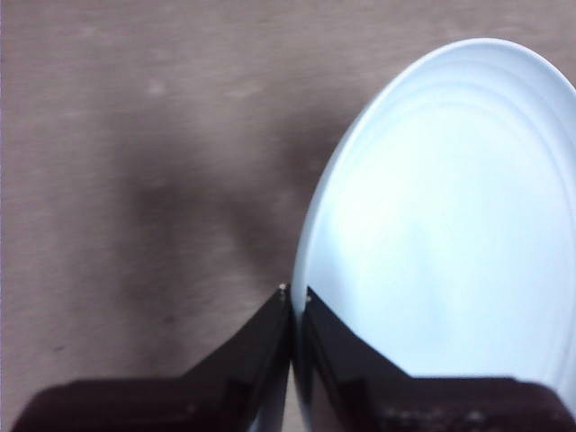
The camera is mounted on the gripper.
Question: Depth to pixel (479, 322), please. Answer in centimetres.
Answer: The depth is 19.7 cm.

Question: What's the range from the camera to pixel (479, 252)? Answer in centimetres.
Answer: 19.7 cm or so.

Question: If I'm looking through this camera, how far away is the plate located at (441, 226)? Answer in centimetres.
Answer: I'd say 18.5 cm.

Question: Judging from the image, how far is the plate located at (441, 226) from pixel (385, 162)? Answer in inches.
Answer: I'd say 1.7 in.

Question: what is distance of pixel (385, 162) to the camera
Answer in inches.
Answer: About 6.5 in from the camera.

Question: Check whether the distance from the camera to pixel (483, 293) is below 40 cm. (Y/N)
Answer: Y

